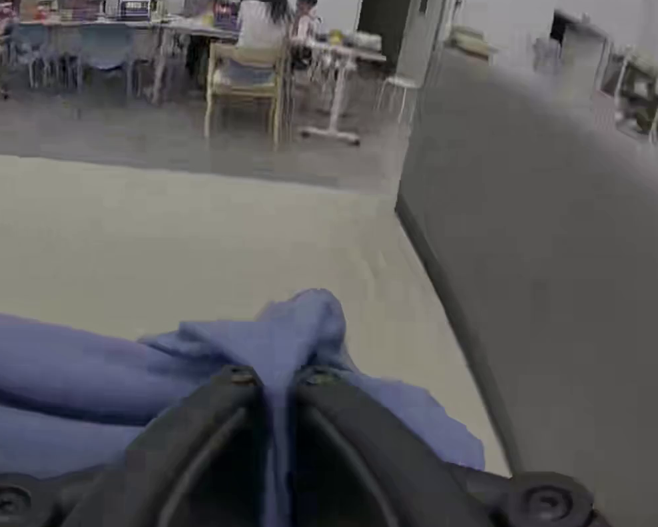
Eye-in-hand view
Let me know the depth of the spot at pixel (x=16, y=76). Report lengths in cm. 279.8 centimeters.
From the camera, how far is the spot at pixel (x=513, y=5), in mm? Estimated at 5052 millimeters.
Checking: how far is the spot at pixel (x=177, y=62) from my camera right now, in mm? I'd say 3498 millimeters.
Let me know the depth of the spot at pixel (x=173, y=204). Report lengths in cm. Approximately 96.7 centimeters.
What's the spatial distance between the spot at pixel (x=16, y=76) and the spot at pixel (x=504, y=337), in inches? Estimated: 187.6 inches.
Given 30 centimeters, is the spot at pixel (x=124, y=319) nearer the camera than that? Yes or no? no
